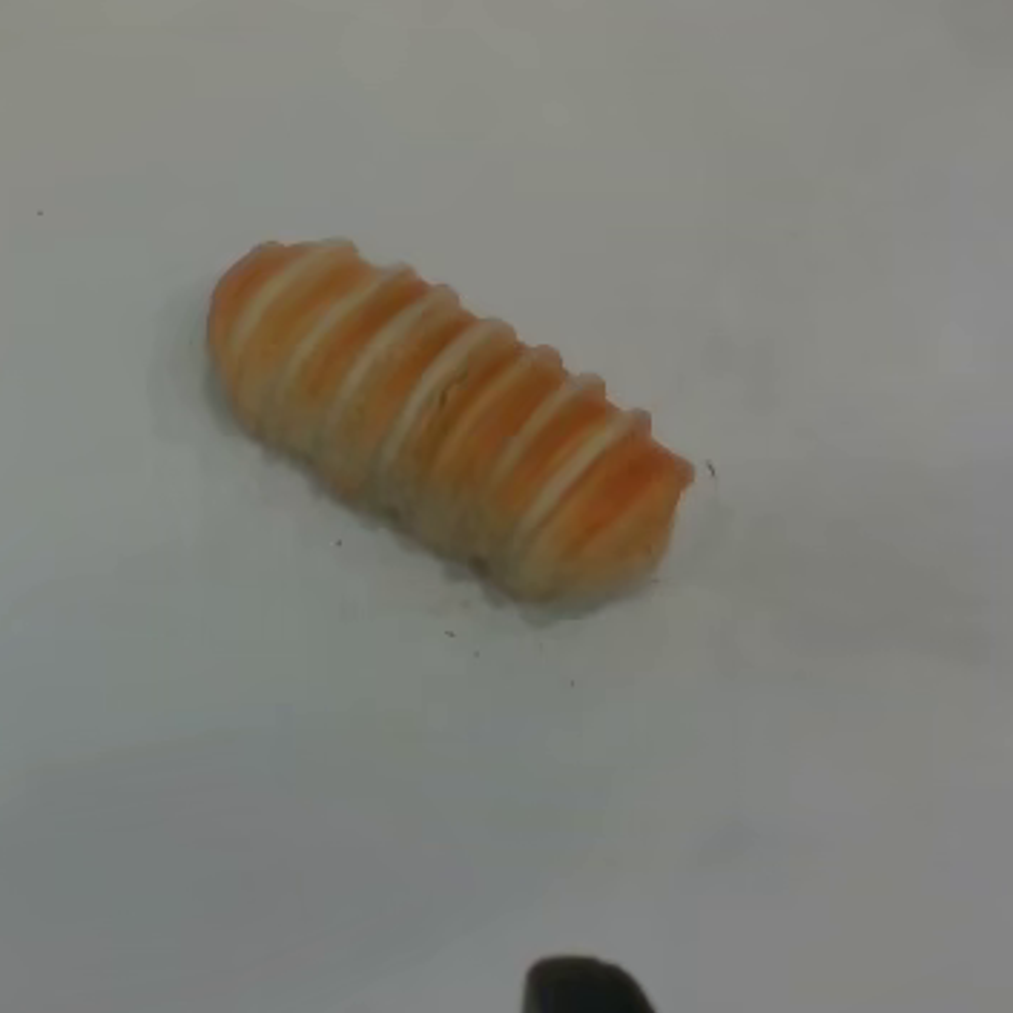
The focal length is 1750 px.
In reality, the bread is 6.1 cm wide.
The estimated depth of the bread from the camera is 46.5 cm.
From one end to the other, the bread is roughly 14.4 cm.
